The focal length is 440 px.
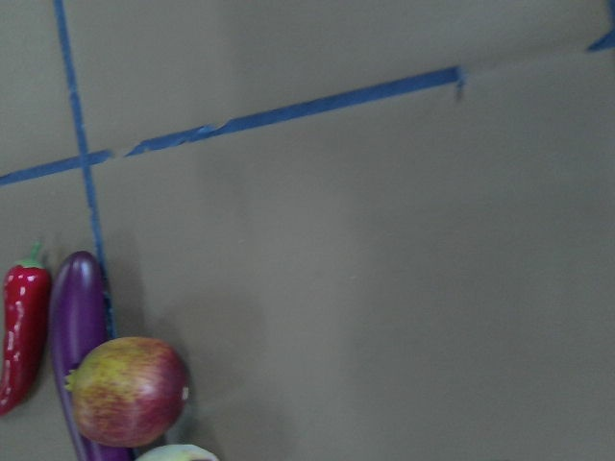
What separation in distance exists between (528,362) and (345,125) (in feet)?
0.65

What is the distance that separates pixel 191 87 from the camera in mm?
345

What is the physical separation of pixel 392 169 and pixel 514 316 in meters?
0.12

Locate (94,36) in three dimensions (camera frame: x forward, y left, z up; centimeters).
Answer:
(37.1, 17.9, 16.2)

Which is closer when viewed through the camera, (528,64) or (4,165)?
(528,64)

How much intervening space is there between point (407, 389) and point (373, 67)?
22.2 cm

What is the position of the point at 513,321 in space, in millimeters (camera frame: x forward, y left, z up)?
(285, -131, -59)

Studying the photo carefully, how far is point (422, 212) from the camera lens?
298mm

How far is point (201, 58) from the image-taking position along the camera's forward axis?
1.118 feet

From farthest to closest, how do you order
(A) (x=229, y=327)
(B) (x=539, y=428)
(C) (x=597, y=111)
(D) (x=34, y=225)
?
(D) (x=34, y=225) > (A) (x=229, y=327) > (B) (x=539, y=428) > (C) (x=597, y=111)

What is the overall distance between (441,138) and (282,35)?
0.14 meters

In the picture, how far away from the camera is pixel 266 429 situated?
1.128ft

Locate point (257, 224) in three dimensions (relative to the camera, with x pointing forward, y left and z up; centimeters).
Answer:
(33.6, 3.9, 0.4)

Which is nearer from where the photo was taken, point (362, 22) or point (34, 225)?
point (362, 22)

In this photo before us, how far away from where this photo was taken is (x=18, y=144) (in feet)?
1.33

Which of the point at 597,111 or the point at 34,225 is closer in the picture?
the point at 597,111

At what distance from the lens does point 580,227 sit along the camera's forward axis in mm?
270

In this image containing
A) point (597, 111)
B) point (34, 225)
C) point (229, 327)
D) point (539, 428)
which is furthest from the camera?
point (34, 225)

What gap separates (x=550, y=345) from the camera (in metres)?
0.28

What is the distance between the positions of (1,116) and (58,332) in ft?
0.69

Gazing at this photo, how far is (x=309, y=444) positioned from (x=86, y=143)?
1.004ft

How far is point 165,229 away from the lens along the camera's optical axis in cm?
36.1

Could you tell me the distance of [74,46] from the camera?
37.8 centimetres
